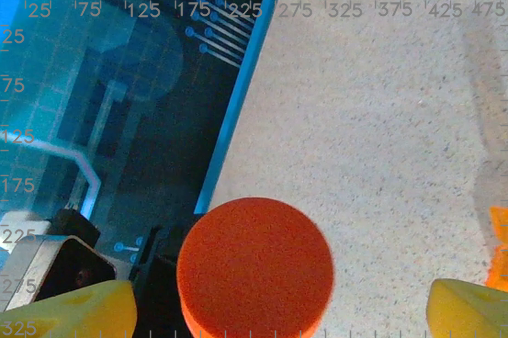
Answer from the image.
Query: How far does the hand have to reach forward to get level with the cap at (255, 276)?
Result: 1.5 centimetres.
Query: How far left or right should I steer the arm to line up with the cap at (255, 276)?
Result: Left 0.7 centimetres.
